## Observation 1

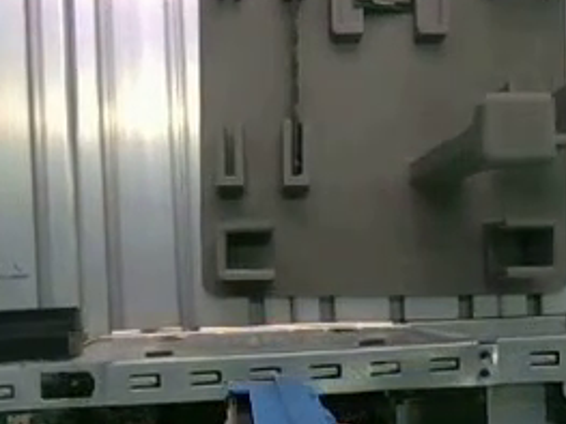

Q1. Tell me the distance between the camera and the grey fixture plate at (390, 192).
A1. 48.8 centimetres.

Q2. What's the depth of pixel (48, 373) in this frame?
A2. 30.4 centimetres.

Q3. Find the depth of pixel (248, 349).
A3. 33.6 centimetres.

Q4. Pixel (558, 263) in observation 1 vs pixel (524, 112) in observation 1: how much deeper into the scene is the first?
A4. 10.0 centimetres.

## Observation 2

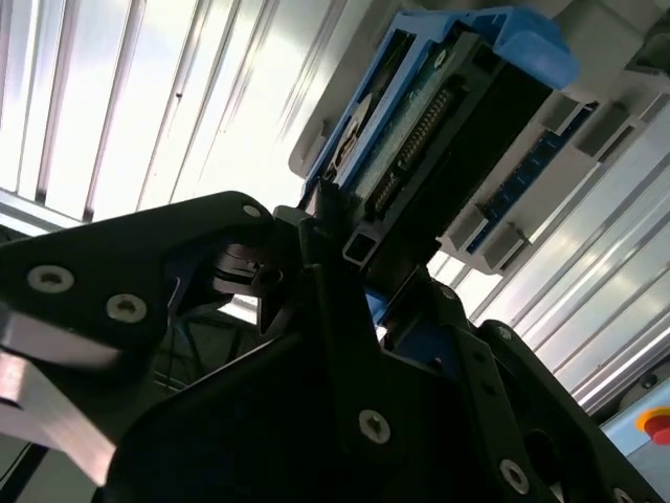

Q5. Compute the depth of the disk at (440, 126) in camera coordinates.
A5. 10.5 centimetres.

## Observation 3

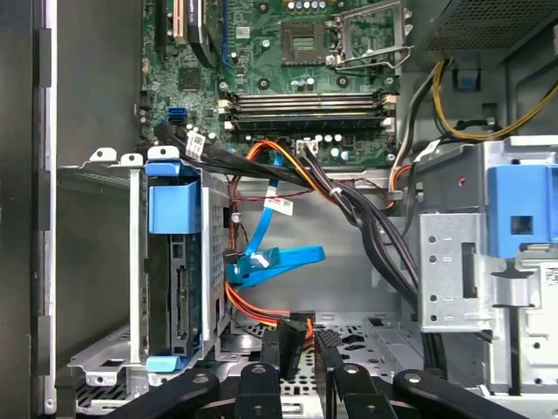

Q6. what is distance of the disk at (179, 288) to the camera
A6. 19.2 centimetres.

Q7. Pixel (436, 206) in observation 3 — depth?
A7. 24.0 centimetres.

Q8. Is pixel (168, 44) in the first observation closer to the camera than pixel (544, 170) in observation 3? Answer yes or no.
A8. No.

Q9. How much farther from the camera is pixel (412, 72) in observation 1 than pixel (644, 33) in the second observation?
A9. 21.8 centimetres.

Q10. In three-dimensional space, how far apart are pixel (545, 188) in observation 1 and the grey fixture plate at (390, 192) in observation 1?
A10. 8.9 centimetres.

